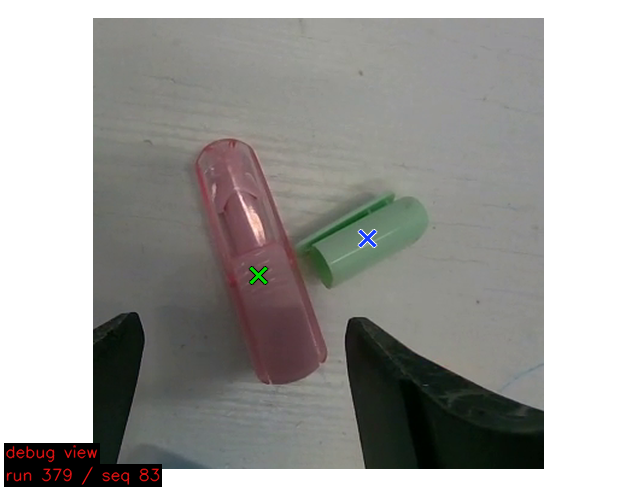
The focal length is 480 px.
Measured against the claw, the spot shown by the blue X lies right.
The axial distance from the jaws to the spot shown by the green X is 17 mm.
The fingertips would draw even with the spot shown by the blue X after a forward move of 26 mm.
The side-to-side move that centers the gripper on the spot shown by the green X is 5 mm right.
